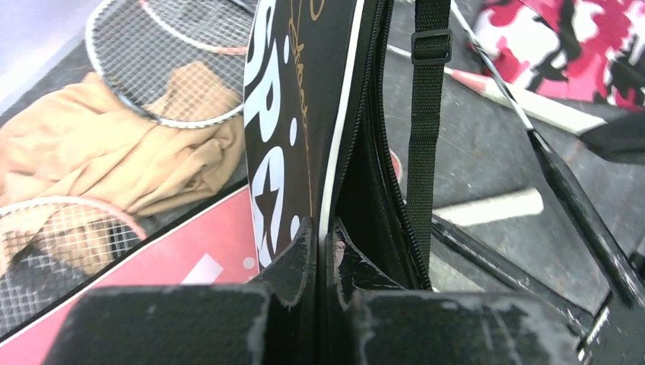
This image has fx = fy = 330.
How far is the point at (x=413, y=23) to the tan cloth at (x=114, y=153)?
40.0 cm
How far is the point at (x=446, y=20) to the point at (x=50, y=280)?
43.4 cm
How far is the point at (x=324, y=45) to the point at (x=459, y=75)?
31.8 cm
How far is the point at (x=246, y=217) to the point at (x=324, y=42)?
22.9 cm
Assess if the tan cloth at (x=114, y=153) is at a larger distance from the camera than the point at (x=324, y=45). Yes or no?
yes
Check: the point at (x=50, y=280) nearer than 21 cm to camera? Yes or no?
no
